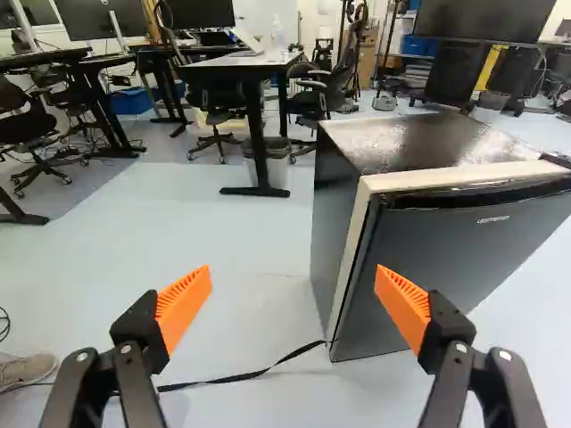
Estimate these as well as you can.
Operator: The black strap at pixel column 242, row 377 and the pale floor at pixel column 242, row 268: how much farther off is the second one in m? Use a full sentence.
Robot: The extra depth of the pale floor at pixel column 242, row 268 over the black strap at pixel column 242, row 377 is 0.37 metres.
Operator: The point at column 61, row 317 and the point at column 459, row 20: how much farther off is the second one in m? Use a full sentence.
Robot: The extra depth of the point at column 459, row 20 over the point at column 61, row 317 is 1.76 metres.
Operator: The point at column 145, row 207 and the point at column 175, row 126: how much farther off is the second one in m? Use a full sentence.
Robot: The extra depth of the point at column 175, row 126 over the point at column 145, row 207 is 1.46 metres.
